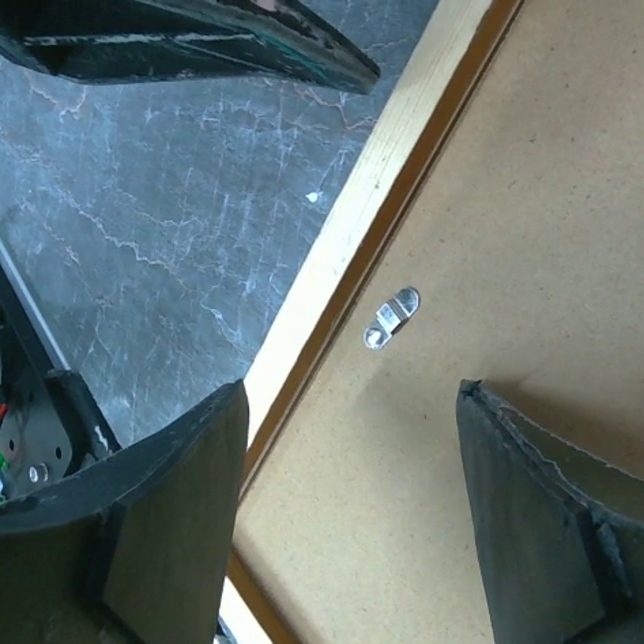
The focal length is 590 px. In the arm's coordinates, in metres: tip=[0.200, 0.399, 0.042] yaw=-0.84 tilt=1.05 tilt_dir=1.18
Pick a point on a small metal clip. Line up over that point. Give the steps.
Small metal clip: at (398, 309)
Spot straight below the gripper: (400, 388)
Offset right in the image ≈ 0.000 m
Offset up in the image ≈ 0.023 m
Image right, in the arm's axes = (cos(yaw), sin(yaw)) = (cos(-0.84), sin(-0.84)) = (0.667, -0.745)
Image up, in the arm's axes = (-sin(yaw), cos(yaw)) = (0.745, 0.667)
Move = offset right × image right + offset up × image up = 0.000 × (0.667, -0.745) + 0.023 × (0.745, 0.667) = (0.017, 0.015) m
Target = tip + move = (0.200, 0.399) + (0.017, 0.015) = (0.217, 0.414) m
Length of the move = √(0.017² + 0.015²) = 0.023 m
Lined up already (within 0.02 m)? 0.023 ≥ 0.02, so no
